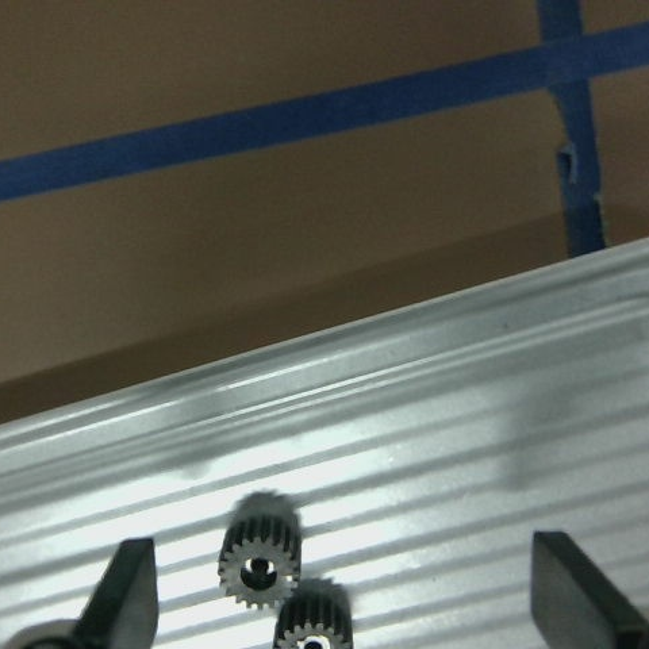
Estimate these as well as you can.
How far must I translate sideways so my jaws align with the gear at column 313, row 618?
0.3 in left
